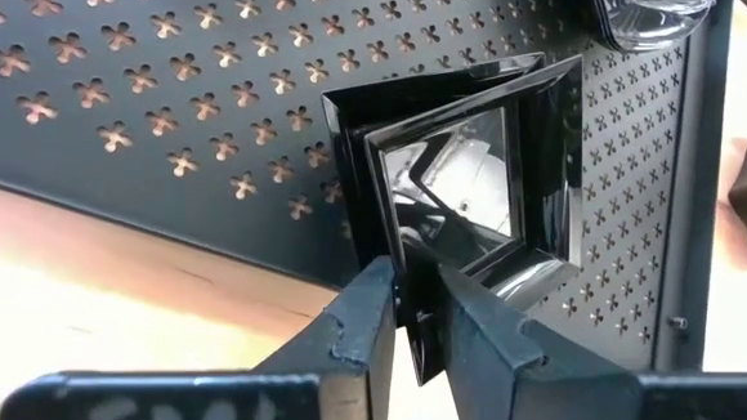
From the fingertips, how would one move along the gripper's axes to arrive at the perforated tray near (152,90) (centimeters)? Answer in JSON. Count right and up and forward as positive. -> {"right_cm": -6.6, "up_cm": 4.8, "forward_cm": 1.1}
